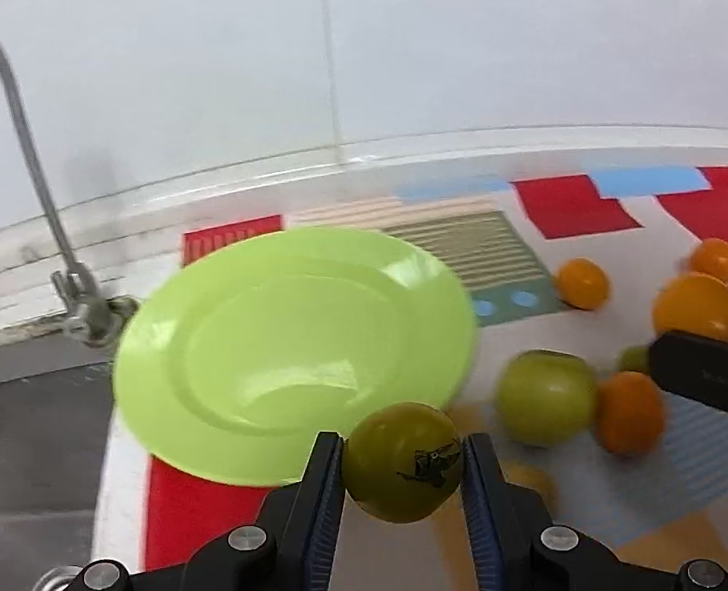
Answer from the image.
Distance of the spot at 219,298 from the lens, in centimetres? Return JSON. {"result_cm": 33.6}
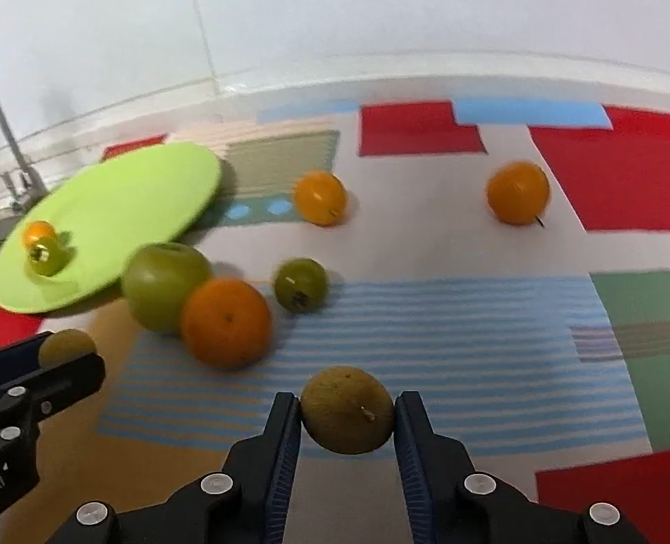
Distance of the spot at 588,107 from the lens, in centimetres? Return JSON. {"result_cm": 34.0}
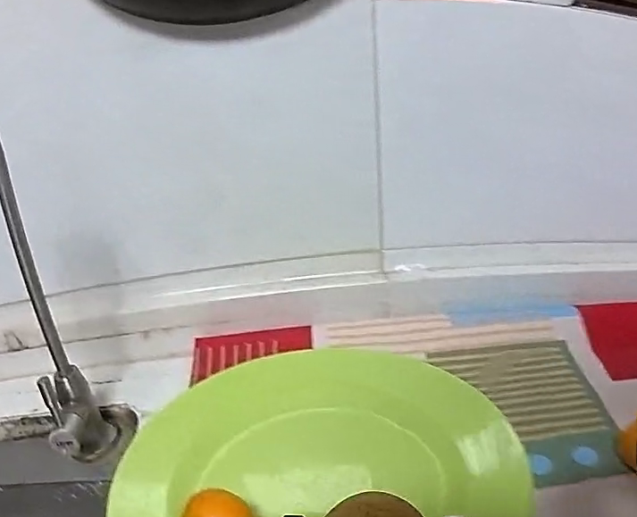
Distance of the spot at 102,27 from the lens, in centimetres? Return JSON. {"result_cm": 33.3}
